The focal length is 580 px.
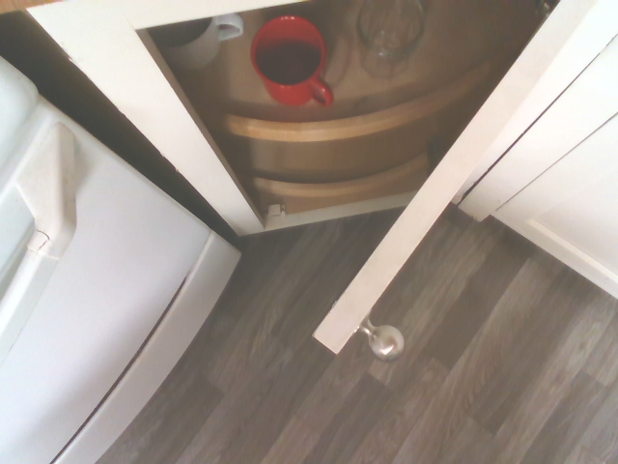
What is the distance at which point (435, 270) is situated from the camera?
1.145 meters

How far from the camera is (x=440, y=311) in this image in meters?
1.133

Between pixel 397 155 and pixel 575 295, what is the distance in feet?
1.465

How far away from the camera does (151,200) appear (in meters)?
0.678

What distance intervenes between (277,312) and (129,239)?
51.8 centimetres

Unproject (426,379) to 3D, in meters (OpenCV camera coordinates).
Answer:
(0.222, 0.276, 1.115)

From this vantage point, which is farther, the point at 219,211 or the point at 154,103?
the point at 219,211

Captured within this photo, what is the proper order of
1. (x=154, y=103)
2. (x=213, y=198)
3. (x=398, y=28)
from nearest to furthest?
(x=154, y=103)
(x=398, y=28)
(x=213, y=198)

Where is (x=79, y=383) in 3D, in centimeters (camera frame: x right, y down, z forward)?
(-28.3, 18.4, 72.8)

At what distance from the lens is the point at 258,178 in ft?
3.370

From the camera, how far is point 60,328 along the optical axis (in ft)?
2.062

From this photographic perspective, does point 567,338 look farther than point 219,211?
Yes

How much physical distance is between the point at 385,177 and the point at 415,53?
0.324 m

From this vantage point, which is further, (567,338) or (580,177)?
(567,338)

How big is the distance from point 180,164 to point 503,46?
0.432m

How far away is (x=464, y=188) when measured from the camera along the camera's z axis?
107.3 cm

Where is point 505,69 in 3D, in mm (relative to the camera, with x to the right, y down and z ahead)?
(249, -210, 751)

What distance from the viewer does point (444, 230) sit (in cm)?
115.6

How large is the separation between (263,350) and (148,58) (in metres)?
0.788

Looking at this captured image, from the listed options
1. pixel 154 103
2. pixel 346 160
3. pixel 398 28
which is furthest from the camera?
pixel 346 160

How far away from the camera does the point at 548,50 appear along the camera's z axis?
0.377 meters

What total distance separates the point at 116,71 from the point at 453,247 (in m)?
0.841

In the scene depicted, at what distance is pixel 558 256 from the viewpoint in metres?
1.050
